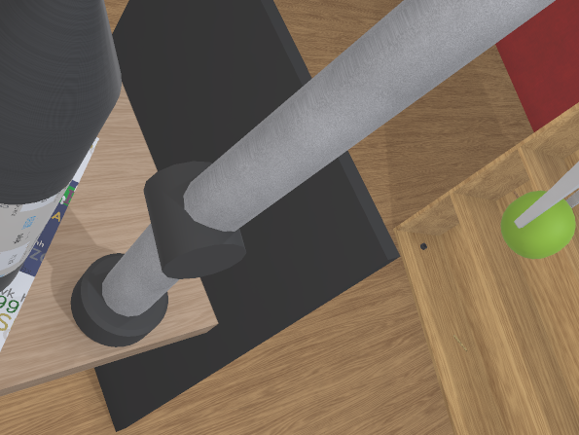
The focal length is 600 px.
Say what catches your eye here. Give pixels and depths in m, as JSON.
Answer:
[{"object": "bottle", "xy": [12, 113], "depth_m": 0.287}]

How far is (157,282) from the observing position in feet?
1.441

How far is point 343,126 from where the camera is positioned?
311mm

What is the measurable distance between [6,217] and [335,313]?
1.264 metres

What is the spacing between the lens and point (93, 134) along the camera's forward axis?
332mm

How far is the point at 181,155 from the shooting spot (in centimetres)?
83.4

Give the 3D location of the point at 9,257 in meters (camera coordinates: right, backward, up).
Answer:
(-0.191, -0.416, -0.027)

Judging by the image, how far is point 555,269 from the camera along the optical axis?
5.313 ft

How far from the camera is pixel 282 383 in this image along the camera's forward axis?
1.377 metres

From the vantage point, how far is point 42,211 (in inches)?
14.92

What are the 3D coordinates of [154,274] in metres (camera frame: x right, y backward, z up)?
(-0.096, -0.430, -0.041)

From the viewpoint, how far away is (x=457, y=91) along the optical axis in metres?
2.546
